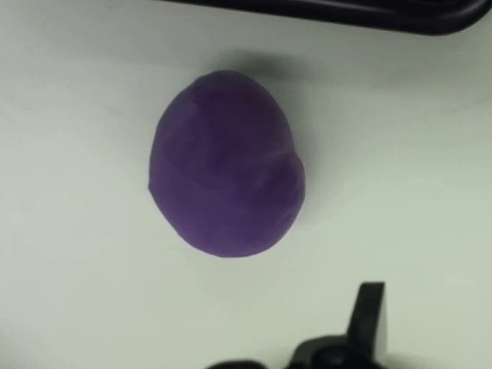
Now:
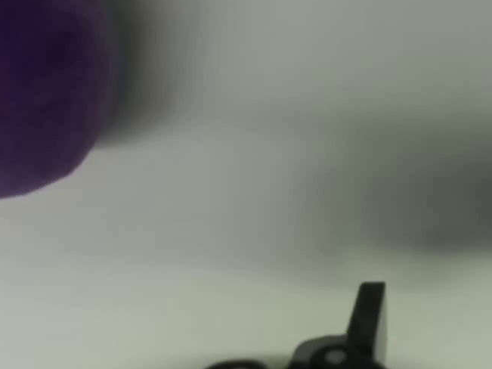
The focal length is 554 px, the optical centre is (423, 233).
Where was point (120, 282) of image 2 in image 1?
[269, 304]
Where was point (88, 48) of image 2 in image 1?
[301, 194]
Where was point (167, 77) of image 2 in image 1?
[315, 198]
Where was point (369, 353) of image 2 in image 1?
on the gripper
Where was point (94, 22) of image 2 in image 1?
[303, 181]
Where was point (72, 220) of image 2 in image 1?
[250, 268]
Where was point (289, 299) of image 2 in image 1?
hidden
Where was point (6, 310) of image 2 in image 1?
[200, 316]
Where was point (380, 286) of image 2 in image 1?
on the gripper
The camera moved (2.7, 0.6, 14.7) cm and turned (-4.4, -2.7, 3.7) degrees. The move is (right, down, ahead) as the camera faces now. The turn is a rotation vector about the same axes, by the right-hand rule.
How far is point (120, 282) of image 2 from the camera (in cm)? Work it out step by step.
Match in image 1: (269, 304)
Lens distortion: small
Without the rotation = (269, 304) rotated by (4.4, 2.7, -3.7) degrees = (301, 269)
Parallax in x = 301 - 120 = 181 px
Pixels from centre = 301 - 423 = -122 px
Depth = (focal length * move right - pixels from centre * move ahead) / parallax = (554 * 2.7 - (-122) * 14.7) / 181 = (1495.8 - (-1793.4)) / 181 = 3289.2 / 181 = 18.2 cm
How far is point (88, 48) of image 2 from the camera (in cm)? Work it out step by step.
Match in image 1: (301, 194)
Lens distortion: small
Without the rotation = (301, 194) rotated by (4.4, 2.7, -3.7) degrees = (324, 159)
Parallax in x = 324 - 88 = 236 px
Pixels from centre = 324 - 423 = -99 px
Depth = (focal length * move right - pixels from centre * move ahead) / parallax = (554 * 2.7 - (-99) * 14.7) / 236 = (1495.8 - (-1455.3)) / 236 = 2951.1 / 236 = 12.5 cm
